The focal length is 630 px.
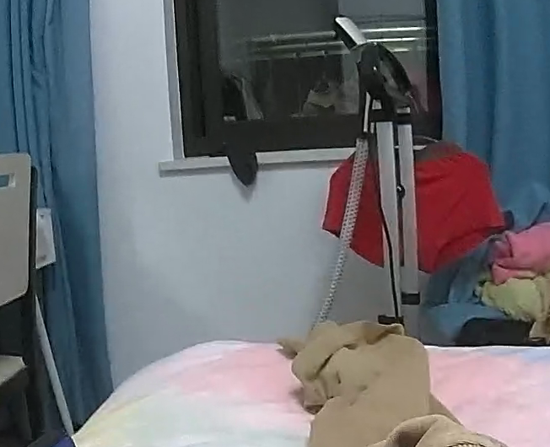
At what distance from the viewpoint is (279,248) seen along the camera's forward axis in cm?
186.5

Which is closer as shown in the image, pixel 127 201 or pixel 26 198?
pixel 26 198

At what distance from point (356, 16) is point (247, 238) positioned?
76.7 cm

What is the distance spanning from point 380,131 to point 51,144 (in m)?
1.114

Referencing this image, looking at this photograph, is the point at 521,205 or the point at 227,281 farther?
the point at 227,281

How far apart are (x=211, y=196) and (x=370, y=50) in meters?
0.840

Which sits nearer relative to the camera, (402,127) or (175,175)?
(402,127)

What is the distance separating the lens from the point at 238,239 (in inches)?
74.48

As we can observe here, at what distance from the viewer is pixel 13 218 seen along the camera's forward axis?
140.0 cm

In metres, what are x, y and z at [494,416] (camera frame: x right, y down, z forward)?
(0.225, 0.190, 0.589)

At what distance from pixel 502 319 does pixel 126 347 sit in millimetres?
1194

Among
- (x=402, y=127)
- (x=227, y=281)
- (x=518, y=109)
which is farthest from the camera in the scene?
(x=227, y=281)

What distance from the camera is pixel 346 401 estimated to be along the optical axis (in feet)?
1.812

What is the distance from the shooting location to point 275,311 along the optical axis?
6.167ft

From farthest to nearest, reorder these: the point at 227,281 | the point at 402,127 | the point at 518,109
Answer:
the point at 227,281 > the point at 518,109 > the point at 402,127

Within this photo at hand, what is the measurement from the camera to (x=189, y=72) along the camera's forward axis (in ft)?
6.379

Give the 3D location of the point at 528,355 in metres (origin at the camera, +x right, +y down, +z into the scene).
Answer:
(0.318, 0.158, 0.729)

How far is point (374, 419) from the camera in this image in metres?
0.520

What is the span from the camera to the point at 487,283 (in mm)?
1490

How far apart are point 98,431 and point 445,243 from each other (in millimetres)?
1023

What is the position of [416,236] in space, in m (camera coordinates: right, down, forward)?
(0.326, 0.027, 1.433)

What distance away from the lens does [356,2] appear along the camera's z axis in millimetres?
1870

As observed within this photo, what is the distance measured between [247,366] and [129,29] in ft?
4.789
